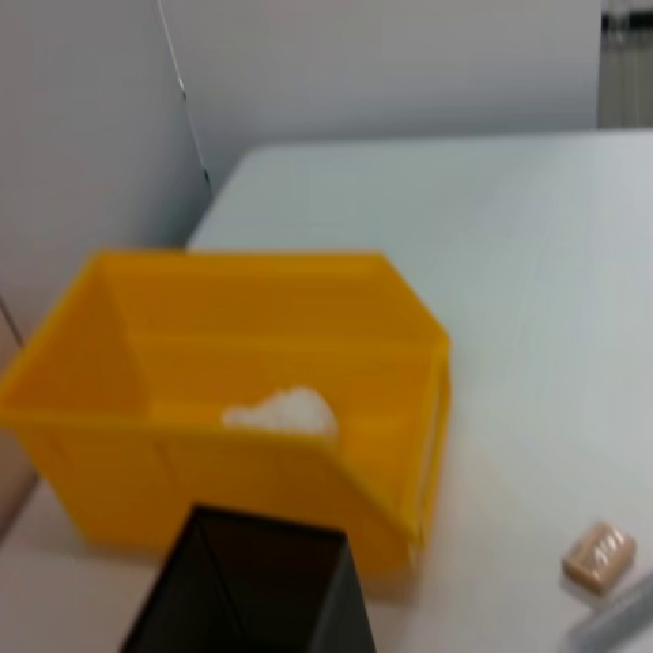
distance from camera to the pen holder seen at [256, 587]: 37.4 cm
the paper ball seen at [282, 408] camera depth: 47.9 cm
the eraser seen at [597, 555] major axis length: 3.5 cm
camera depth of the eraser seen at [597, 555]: 40.8 cm
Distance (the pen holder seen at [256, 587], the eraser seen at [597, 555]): 16.9 cm
